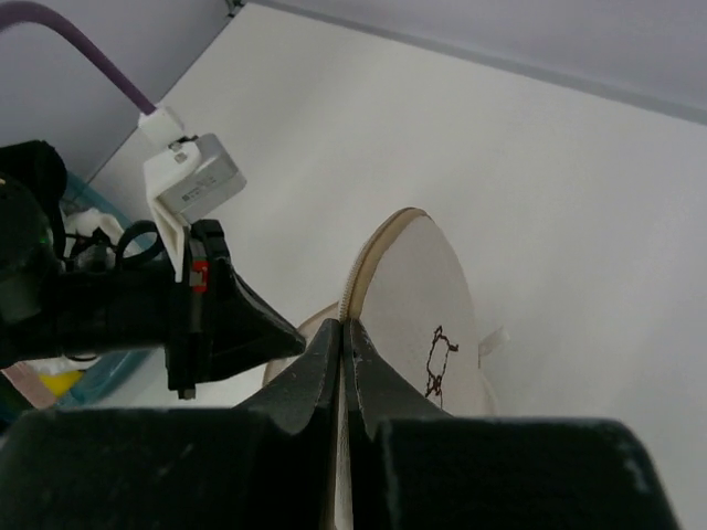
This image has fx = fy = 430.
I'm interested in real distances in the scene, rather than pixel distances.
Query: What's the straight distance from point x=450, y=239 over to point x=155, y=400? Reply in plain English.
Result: The distance is about 40.4 cm.
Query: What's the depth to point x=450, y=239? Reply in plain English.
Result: Estimated at 50.6 cm.
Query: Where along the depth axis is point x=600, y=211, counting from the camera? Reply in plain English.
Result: The depth is 47.4 cm.
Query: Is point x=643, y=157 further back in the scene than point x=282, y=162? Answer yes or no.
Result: no
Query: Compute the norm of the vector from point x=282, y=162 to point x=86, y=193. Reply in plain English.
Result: About 26.4 cm.
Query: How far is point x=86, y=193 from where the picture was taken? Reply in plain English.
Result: Roughly 57.4 cm.
